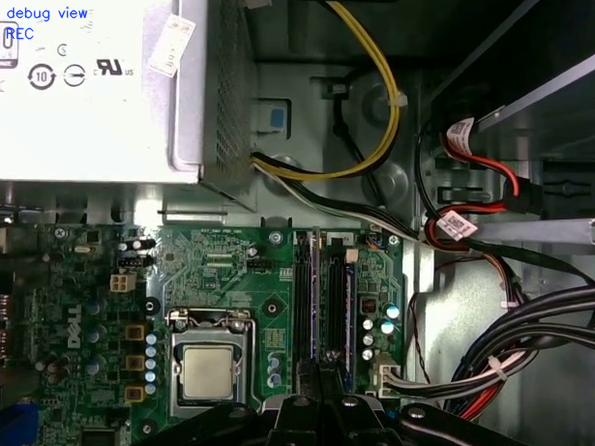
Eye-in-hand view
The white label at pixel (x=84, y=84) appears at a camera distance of 9.6 centimeters.
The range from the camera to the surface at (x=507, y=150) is 21.9 centimeters.
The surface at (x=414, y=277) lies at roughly 24.8 centimeters from the camera.
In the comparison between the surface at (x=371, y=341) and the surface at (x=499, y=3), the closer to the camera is the surface at (x=499, y=3).
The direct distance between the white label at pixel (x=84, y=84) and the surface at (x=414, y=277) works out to 21.2 centimeters.
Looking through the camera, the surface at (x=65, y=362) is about 23.1 centimeters away.
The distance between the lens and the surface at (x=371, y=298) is 23.3 centimeters.
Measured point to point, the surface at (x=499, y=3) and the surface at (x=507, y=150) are 7.9 centimeters apart.
